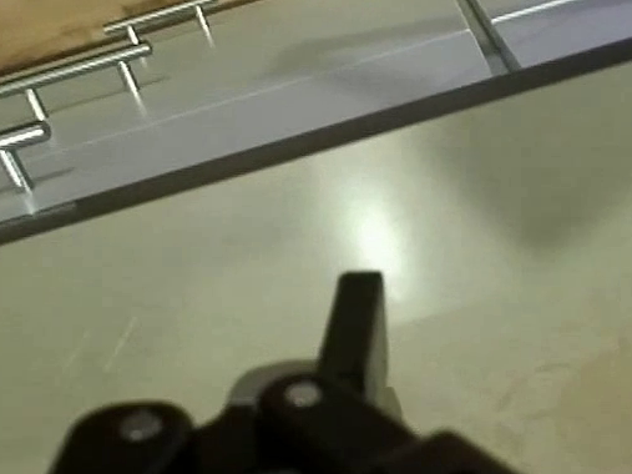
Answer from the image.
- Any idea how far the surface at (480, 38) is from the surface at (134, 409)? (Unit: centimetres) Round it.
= 43
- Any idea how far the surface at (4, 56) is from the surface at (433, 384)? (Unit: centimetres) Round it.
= 105
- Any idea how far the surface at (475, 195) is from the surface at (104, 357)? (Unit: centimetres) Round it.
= 18
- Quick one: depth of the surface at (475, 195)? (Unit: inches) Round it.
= 15
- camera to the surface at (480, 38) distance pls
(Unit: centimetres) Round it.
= 51
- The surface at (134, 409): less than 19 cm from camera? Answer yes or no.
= Yes
